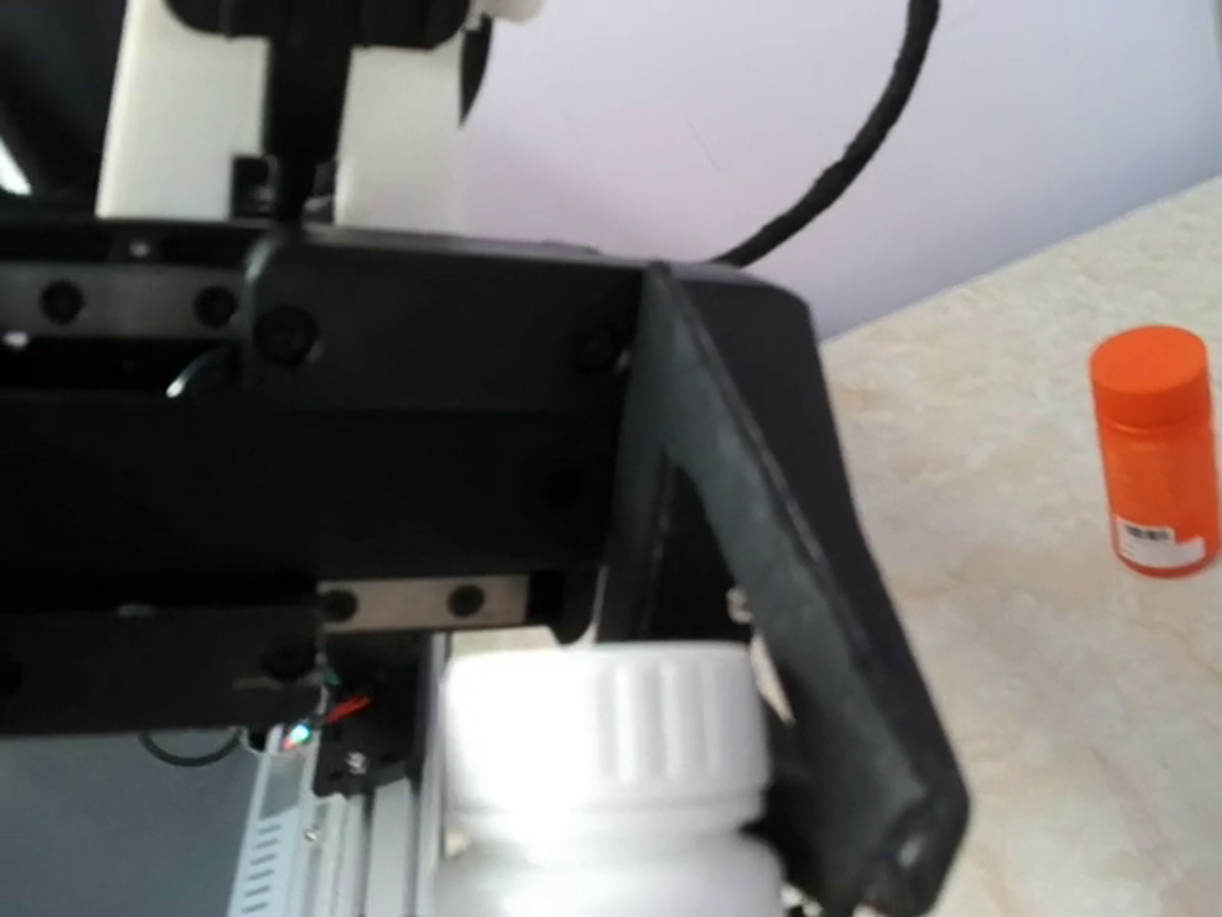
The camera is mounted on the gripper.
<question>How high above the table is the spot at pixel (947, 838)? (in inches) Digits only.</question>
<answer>11.1</answer>
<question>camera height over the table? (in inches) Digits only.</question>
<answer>13.7</answer>
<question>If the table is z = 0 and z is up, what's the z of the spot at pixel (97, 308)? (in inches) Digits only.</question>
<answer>13.0</answer>
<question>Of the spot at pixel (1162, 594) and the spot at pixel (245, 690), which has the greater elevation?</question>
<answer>spot at pixel (245, 690)</answer>
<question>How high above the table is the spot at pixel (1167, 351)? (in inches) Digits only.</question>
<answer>4.2</answer>
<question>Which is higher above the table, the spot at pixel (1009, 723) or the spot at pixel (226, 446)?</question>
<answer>spot at pixel (226, 446)</answer>
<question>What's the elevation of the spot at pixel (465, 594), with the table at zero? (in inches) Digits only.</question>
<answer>10.5</answer>
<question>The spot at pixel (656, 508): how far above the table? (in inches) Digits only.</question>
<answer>11.1</answer>
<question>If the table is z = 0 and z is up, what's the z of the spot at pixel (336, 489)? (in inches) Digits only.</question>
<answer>11.7</answer>
